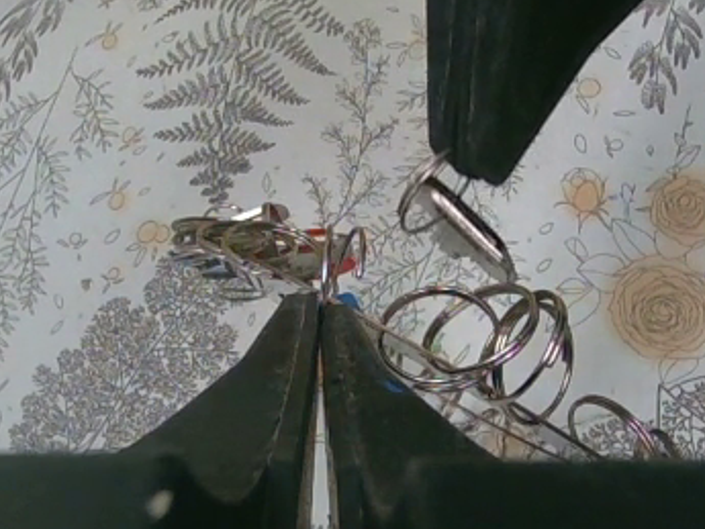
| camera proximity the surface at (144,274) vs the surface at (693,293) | the surface at (693,293) |
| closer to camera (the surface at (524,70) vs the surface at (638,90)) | the surface at (524,70) |
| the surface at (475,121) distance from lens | 5.0 inches |
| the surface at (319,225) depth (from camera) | 13.8 inches |
